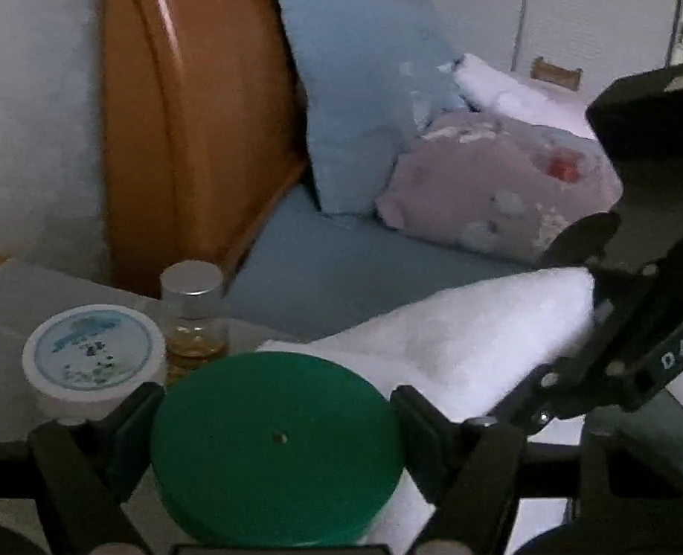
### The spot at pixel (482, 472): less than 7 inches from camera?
Yes.

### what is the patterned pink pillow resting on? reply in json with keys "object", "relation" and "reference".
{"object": "patterned pink pillow", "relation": "on", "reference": "bed"}

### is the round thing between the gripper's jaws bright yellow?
no, it's green

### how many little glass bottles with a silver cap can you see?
just one

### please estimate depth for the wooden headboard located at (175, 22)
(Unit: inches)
17.7 inches.

